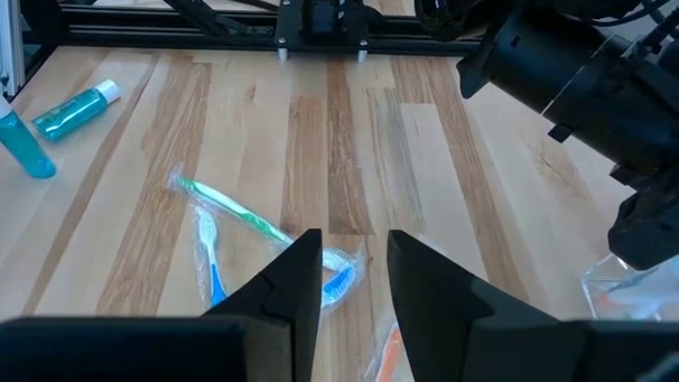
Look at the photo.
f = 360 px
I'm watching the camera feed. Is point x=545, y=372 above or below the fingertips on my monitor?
below
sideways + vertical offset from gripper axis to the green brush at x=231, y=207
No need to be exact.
left: 92 mm, down: 82 mm
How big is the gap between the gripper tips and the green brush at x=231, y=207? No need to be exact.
236 mm
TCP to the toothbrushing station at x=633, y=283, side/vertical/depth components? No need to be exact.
right: 230 mm, down: 116 mm, forward: 136 mm
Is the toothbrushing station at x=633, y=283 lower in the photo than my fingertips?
yes
